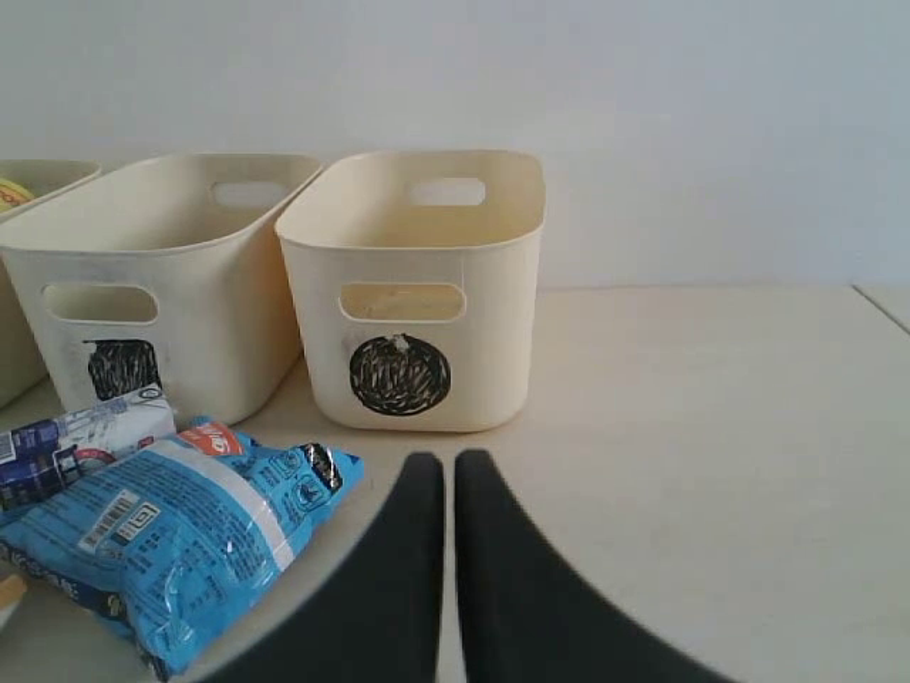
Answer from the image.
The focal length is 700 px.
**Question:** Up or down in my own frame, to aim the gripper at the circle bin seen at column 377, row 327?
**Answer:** down

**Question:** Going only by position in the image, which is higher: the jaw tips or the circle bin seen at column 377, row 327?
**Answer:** The circle bin seen at column 377, row 327

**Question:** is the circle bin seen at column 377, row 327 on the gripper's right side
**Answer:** Nope

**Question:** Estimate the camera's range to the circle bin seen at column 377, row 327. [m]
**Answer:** 0.445

